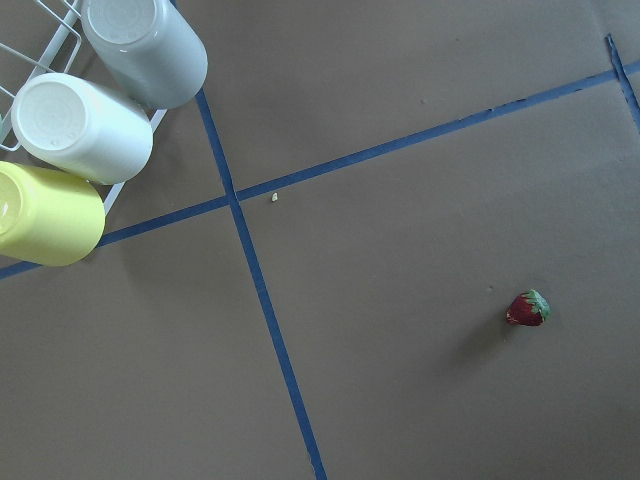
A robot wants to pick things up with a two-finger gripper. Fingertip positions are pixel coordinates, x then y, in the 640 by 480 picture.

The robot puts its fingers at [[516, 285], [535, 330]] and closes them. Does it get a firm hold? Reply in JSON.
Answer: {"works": true}

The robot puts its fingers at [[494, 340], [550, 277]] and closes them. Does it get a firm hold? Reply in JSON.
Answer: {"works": true}

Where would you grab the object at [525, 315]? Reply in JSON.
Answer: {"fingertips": [[519, 336], [526, 277]]}

